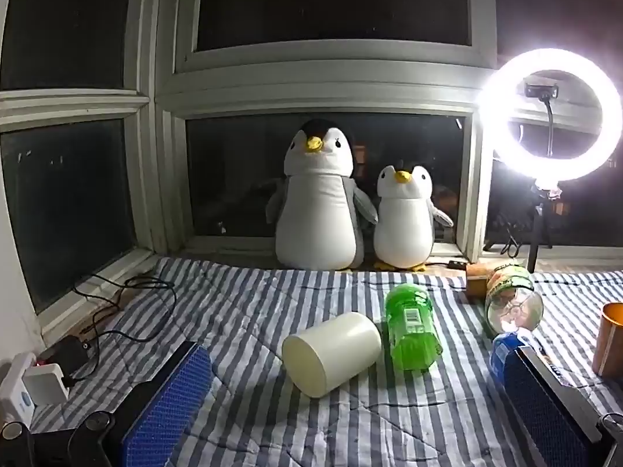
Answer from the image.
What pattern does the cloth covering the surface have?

It has grey and white stripes.

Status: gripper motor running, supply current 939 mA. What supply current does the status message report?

939 mA

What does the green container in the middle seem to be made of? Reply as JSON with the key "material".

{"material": "plastic"}

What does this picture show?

Two toy penguins sit by dark windows beside a glowing ring light, with several containers lying on a cloth-covered surface in front of a gripper.

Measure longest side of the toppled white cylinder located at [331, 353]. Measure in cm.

12.0 cm

